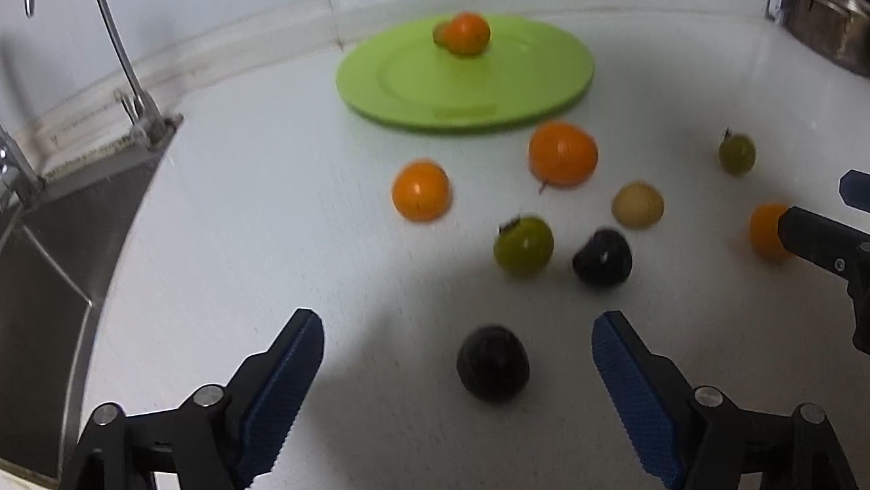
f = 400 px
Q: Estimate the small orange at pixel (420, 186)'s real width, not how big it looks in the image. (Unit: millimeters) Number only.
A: 30
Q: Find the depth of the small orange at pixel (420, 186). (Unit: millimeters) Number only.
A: 204
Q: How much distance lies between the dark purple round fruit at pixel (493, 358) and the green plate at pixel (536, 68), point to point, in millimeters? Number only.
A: 264
